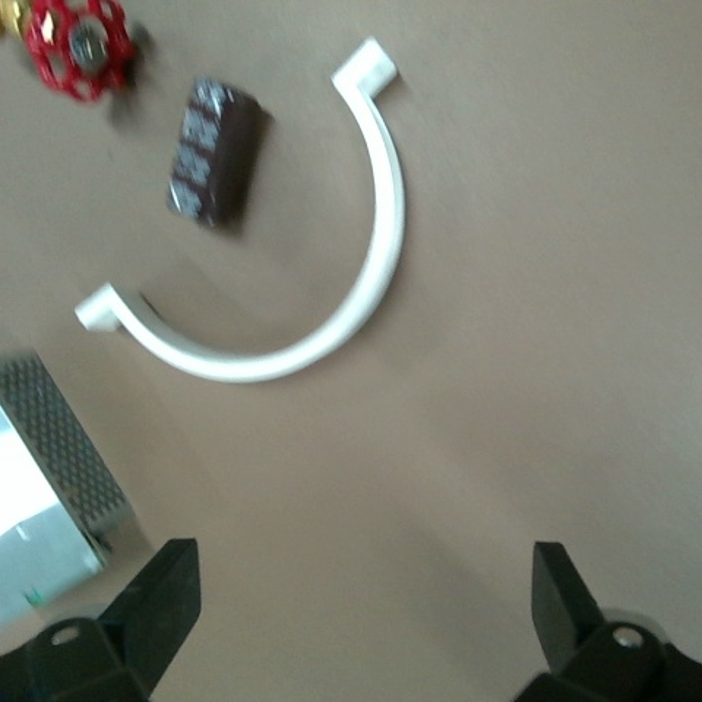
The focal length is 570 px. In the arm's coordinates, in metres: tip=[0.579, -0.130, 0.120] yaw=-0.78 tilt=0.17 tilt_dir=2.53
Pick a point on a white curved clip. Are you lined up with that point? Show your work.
White curved clip: at (353, 309)
Going straight down, the gripper lands at: (422, 452)
Offset right in the image ≈ -0.029 m
Offset up in the image ≈ 0.073 m
Image right, in the arm's axes = (cos(yaw), sin(yaw)) = (cos(-0.78), sin(-0.78)) = (0.711, -0.703)
Image up, in the arm's axes = (-sin(yaw), cos(yaw)) = (0.703, 0.711)
Move = offset right · image right + offset up · image up = -0.029 · (0.711, -0.703) + 0.073 · (0.703, 0.711) = (0.031, 0.072) m
Goal = tip + move = (0.579, -0.130) + (0.031, 0.072) = (0.610, -0.058) m
Distance to move = √(0.031² + 0.072²) = 0.078 m
Lined up (within 0.02 m)? 0.078 ≥ 0.02, so no
